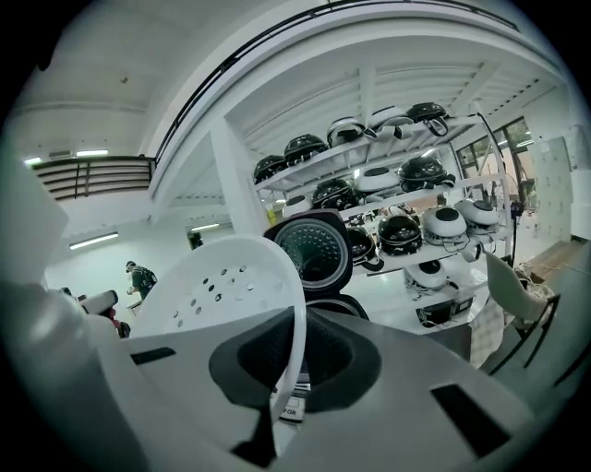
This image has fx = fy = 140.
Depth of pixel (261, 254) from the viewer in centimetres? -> Approx. 15.1 centimeters.
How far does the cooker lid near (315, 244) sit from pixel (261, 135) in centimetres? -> Approx. 218.0 centimeters.
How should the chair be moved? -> Grip it firmly by the backrest and lift it rather than dragging it.
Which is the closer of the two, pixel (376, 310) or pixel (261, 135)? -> Pixel (376, 310).
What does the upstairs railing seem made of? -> It seems to be made of dark painted metal.
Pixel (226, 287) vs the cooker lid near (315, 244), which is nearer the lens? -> Pixel (226, 287).
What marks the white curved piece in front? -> Scattered small holes
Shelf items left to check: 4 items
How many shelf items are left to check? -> 4 items
